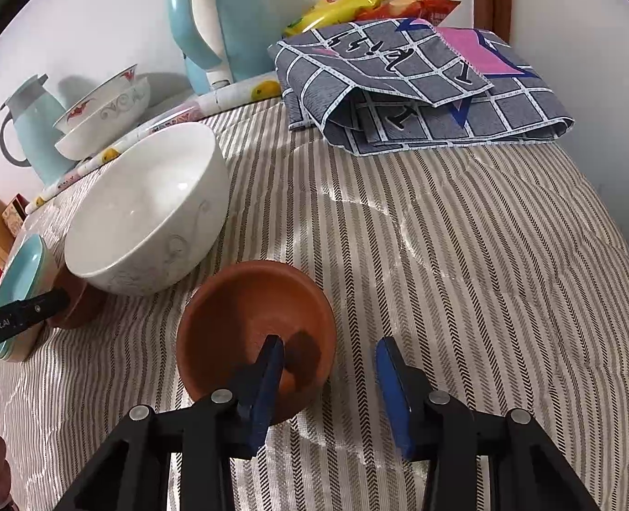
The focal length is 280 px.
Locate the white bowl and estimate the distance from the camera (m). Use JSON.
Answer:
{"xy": [141, 216], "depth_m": 0.183}

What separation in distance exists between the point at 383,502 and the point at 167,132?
252 mm

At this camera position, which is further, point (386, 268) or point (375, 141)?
point (375, 141)

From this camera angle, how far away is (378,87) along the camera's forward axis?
16.2cm

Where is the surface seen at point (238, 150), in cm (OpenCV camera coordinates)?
(-7.0, -9.6, 23.8)

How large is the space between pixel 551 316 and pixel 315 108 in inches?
7.65

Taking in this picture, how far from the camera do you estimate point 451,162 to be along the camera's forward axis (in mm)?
183

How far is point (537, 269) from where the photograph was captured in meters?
0.125

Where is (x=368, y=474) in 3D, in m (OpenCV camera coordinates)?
(0.022, 0.092, 0.091)

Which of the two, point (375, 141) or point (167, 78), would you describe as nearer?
point (375, 141)

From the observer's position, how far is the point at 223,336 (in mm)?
119

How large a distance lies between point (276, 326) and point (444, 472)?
0.091 meters

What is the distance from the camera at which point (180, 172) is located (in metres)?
0.180

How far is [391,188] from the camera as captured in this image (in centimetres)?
17.6

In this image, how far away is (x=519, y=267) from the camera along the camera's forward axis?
129 mm

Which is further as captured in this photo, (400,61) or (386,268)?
(400,61)

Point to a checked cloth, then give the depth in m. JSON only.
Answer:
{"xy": [415, 84], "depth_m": 0.199}

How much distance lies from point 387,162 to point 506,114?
0.128 m

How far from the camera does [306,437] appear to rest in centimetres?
10.5
